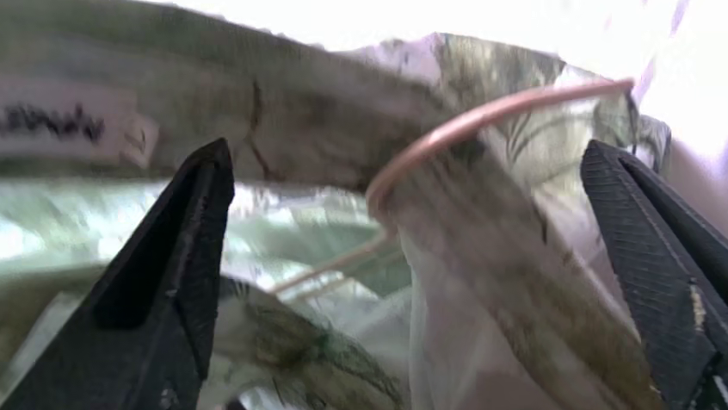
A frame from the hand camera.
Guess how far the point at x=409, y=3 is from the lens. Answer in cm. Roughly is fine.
44 centimetres.
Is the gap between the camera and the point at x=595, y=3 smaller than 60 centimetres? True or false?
true
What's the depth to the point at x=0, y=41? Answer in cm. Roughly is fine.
10 centimetres or so.
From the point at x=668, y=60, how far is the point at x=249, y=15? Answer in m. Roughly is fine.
Around 0.36 metres, point to point.
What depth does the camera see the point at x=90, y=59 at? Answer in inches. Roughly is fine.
Roughly 4 inches.
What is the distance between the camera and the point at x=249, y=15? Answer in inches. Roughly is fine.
Depth: 20 inches.
